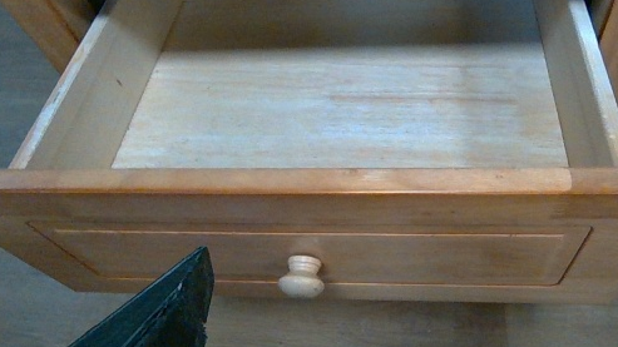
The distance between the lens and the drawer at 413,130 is 36.5 centimeters.
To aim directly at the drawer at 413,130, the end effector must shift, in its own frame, down.
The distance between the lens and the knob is 26.4 centimeters.
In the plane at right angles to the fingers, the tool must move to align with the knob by 4.3 centimeters to the left and 12.4 centimeters down.
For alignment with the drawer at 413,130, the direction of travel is right.
